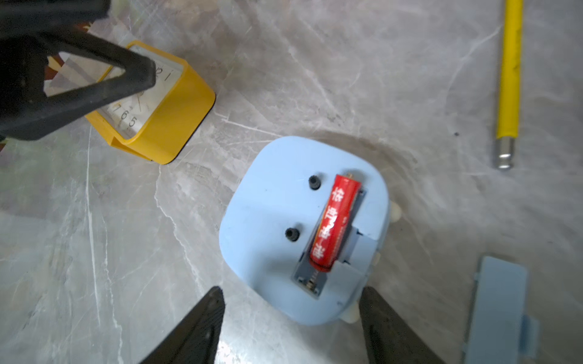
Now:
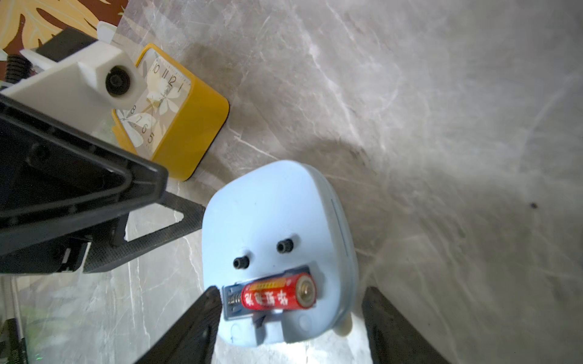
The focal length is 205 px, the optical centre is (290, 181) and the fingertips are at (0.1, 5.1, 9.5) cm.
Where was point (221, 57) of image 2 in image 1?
[206, 58]
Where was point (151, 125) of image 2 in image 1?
[132, 111]
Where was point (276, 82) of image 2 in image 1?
[260, 74]
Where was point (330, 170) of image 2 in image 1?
[312, 133]
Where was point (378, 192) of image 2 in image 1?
[352, 143]
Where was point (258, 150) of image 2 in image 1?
[246, 127]
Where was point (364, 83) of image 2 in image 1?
[334, 70]
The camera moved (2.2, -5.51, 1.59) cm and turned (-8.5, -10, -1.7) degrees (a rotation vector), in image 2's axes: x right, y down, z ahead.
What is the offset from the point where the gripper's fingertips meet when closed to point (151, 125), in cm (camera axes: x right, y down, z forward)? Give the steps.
Same point in image 1: (132, 111)
Lens distortion: small
Without the rotation = (132, 111) rotated by (8.5, 10, 1.7) degrees = (178, 81)
Parallax in y = 81 − 125 = -44 px
Pixels from centre = 81 − 181 = -100 px
Depth = (focal length × move down − pixels from centre × move ahead) / parallax = (205 × (-5.51) − (-100) × 1.59) / (-44) = (-1129.55 − (-159)) / (-44) = -970.55 / (-44) = 22.1 cm
Right of the camera ≈ -15.0 cm
Down from the camera ≈ -5.6 cm
Offset = (right, down, depth) − fingertips = (-15.0, -5.6, 22.1) − (0.1, 5.1, 9.5) = (-15.1, -10.7, 12.6) cm
Between the fingers? no
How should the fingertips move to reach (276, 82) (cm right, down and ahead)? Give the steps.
Same point in image 1: (260, 74)
Lens distortion: small
Without the rotation = (260, 74) rotated by (8.5, 10, 1.7) degrees = (299, 33)
Parallax in y = 33 − 82 = -49 px
Pixels from centre = 33 − 181 = -148 px
Depth = (focal length × move down − pixels from centre × move ahead) / parallax = (205 × (-5.51) − (-148) × 1.59) / (-49) = (-1129.55 − (-235.32)) / (-49) = -894.23 / (-49) = 18.2 cm
Right of the camera ≈ -1.2 cm
Down from the camera ≈ -8.2 cm
Offset = (right, down, depth) − fingertips = (-1.2, -8.2, 18.2) − (0.1, 5.1, 9.5) = (-1.3, -13.3, 8.7) cm
Between the fingers? no
